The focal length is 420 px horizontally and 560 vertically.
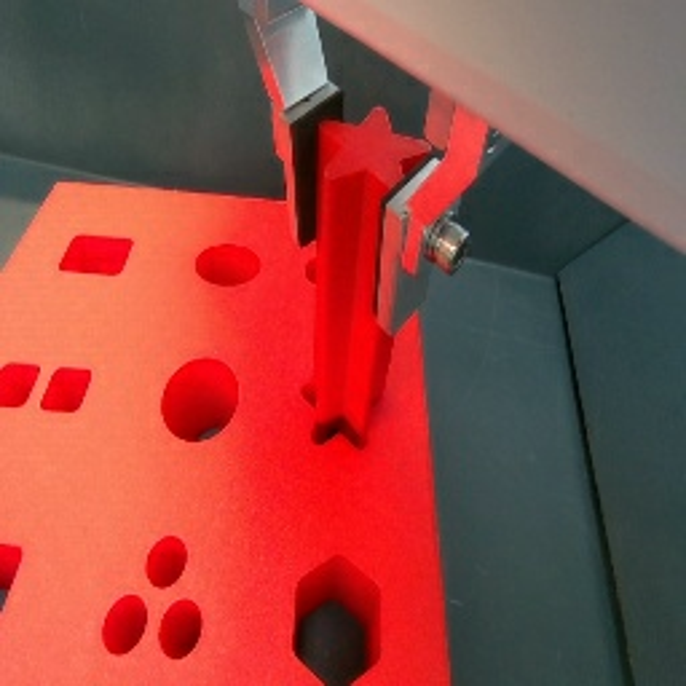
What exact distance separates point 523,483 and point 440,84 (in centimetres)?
21.5

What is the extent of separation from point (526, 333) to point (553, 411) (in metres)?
0.049

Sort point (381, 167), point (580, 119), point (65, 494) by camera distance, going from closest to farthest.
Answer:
point (580, 119) < point (381, 167) < point (65, 494)

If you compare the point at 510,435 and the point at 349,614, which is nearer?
the point at 349,614

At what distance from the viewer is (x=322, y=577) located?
0.175m

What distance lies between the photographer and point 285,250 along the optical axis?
24.9 centimetres

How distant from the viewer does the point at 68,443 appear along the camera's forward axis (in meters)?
0.181

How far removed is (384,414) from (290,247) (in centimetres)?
9.9

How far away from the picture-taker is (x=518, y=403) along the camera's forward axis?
10.62 inches

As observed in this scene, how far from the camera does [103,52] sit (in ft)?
1.008

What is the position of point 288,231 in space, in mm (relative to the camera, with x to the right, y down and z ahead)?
(-29, -51, 258)

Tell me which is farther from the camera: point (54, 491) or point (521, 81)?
point (54, 491)

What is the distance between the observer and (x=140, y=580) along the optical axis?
0.157 m

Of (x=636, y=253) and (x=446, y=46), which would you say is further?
(x=636, y=253)

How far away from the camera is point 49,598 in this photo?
0.151 meters

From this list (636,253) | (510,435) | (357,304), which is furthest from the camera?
(636,253)

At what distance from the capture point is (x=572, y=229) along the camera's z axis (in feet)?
1.014

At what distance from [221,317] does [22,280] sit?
0.361 feet

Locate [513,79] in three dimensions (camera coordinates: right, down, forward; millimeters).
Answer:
(28, -31, 65)

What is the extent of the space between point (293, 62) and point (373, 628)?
0.160m

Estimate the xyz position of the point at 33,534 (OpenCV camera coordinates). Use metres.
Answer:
(-0.118, 0.056, 0.162)

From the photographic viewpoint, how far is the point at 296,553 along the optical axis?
0.166 meters

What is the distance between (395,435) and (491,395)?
0.349 feet
